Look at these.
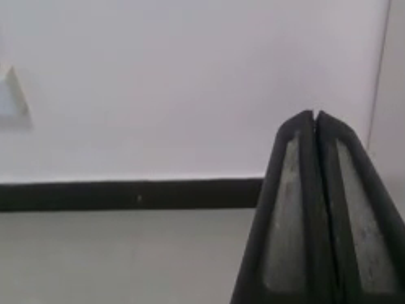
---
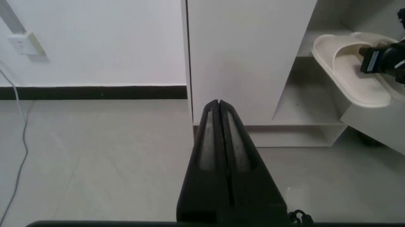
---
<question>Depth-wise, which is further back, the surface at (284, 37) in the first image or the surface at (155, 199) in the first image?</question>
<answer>the surface at (155, 199) in the first image</answer>
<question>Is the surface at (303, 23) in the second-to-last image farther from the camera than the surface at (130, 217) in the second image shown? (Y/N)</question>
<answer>Y</answer>
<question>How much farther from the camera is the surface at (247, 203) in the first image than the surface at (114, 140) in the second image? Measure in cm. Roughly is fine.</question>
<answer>14 cm</answer>
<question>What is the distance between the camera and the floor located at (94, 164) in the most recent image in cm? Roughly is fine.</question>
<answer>~57 cm</answer>
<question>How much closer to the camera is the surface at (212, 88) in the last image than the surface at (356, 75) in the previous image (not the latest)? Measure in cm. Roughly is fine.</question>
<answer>19 cm</answer>
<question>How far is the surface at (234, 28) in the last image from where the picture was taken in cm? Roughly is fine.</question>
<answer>~34 cm</answer>
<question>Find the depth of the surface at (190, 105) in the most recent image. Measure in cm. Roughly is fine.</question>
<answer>~46 cm</answer>
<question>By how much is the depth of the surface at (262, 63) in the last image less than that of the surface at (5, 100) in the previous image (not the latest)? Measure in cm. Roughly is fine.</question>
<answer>27 cm</answer>
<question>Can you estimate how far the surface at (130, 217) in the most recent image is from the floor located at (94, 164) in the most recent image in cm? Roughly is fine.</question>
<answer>~18 cm</answer>
